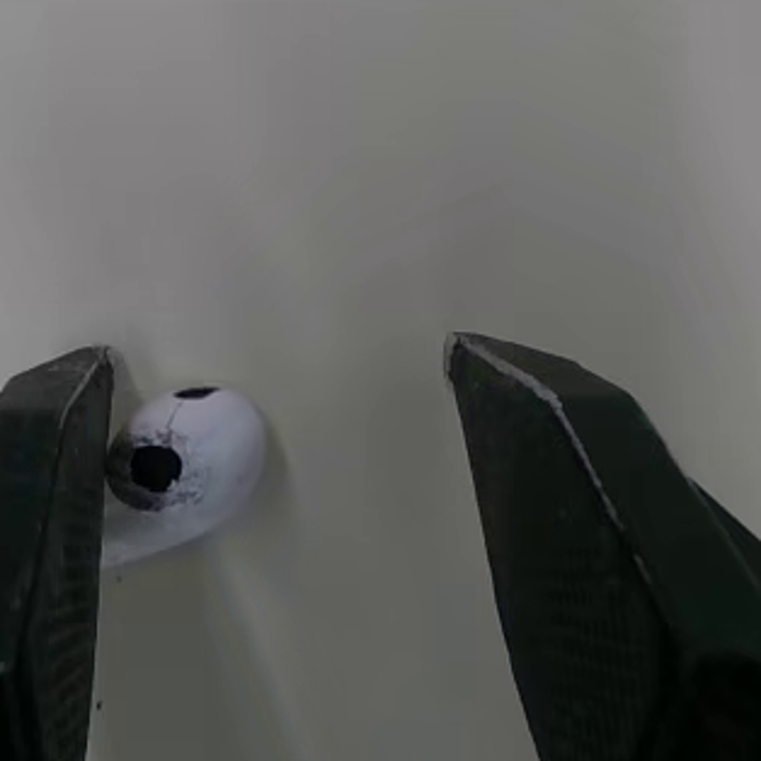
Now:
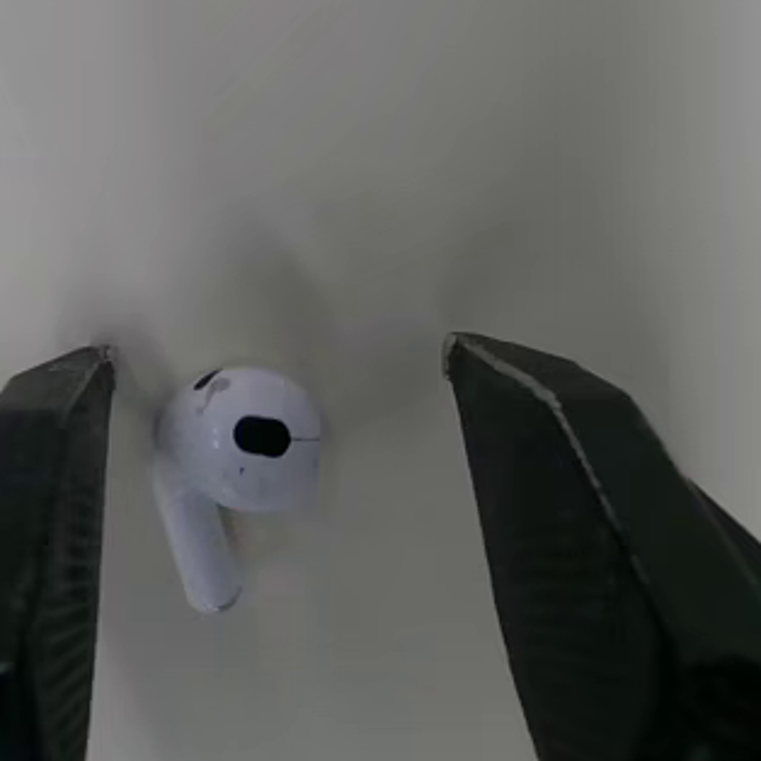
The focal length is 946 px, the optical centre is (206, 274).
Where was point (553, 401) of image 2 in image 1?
on the gripper
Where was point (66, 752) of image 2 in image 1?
on the gripper
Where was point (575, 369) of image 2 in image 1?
on the gripper
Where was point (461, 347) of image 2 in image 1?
on the gripper
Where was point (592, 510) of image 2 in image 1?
on the gripper
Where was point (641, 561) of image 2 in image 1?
on the gripper
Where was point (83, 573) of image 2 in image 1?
on the gripper
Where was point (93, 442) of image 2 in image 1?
on the gripper
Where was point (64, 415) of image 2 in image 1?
on the gripper
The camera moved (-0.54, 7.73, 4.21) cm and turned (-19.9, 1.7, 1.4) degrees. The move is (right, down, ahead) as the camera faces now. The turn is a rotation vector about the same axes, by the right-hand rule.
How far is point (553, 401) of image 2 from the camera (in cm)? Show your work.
Match in image 1: it moves with the camera, so can't triangulate
Estimated depth ≈ 7.6 cm
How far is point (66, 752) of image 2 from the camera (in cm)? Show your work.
Match in image 1: it moves with the camera, so can't triangulate
Estimated depth ≈ 7.1 cm
